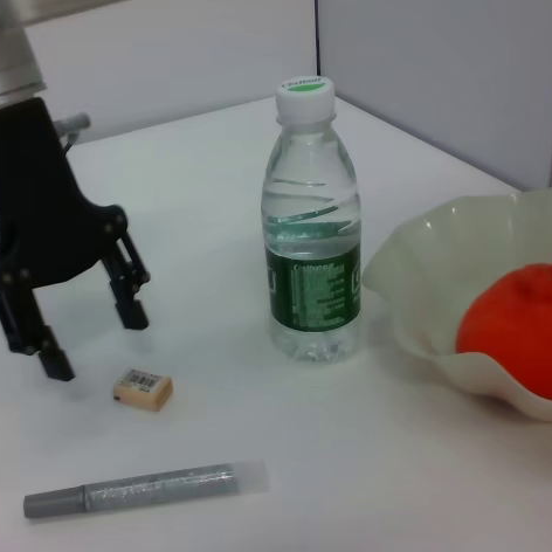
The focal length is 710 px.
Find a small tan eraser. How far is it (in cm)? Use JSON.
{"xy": [143, 390], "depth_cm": 44.2}
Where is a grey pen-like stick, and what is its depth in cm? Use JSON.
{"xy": [146, 488], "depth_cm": 38.0}
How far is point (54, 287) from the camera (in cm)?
58.2
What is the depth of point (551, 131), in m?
0.583
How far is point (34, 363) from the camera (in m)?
0.498
